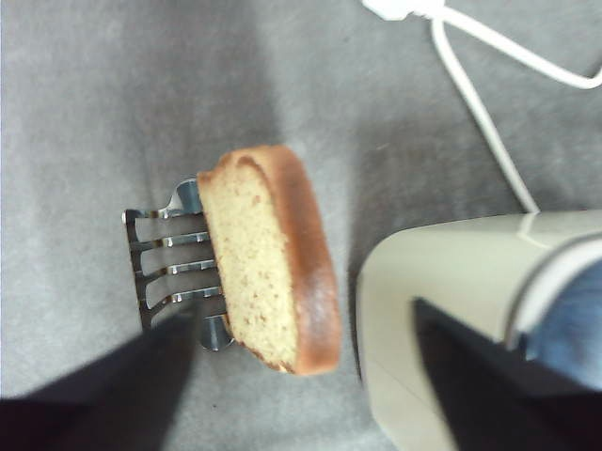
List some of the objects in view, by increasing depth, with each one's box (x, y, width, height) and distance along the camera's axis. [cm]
1. bread slice: [198, 146, 143, 229]; 18.1 cm
2. metal slotted spatula: [122, 179, 110, 171]; 29.3 cm
3. white cable: [431, 19, 109, 194]; 33.7 cm

